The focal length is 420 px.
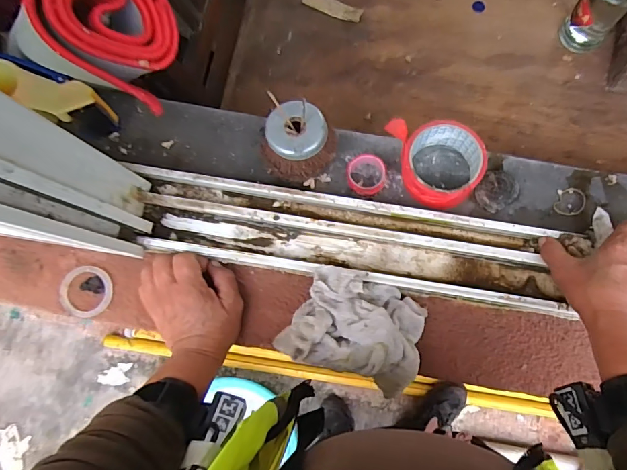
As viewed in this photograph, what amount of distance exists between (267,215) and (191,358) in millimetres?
162

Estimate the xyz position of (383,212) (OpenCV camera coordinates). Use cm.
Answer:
(7.9, -2.5, 45.7)

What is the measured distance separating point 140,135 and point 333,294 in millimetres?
307

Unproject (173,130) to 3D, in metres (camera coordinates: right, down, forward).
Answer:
(-0.161, -0.125, 0.536)

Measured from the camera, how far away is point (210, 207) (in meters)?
0.480

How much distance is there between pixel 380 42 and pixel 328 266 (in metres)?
0.520

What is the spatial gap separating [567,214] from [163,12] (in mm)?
491

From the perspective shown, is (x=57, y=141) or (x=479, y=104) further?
(x=479, y=104)

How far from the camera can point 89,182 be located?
1.391 ft

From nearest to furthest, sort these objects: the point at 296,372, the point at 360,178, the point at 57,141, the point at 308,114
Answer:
the point at 57,141
the point at 308,114
the point at 360,178
the point at 296,372

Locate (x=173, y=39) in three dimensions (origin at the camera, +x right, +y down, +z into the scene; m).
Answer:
(-0.140, -0.202, 0.464)

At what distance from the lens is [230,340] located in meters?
0.464

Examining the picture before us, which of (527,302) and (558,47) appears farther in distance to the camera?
(558,47)

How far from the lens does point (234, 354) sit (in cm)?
119.8

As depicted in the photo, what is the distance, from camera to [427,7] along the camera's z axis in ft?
2.535

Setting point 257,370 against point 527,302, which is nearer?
point 527,302

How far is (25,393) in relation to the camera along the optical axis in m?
1.278

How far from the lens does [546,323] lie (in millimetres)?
437

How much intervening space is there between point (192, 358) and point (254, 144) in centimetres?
25.2

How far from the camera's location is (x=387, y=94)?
2.450 ft

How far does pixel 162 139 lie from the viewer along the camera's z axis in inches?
21.16

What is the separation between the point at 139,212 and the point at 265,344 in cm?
19.9

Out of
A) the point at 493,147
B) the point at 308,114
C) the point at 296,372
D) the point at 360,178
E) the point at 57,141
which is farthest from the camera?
the point at 296,372
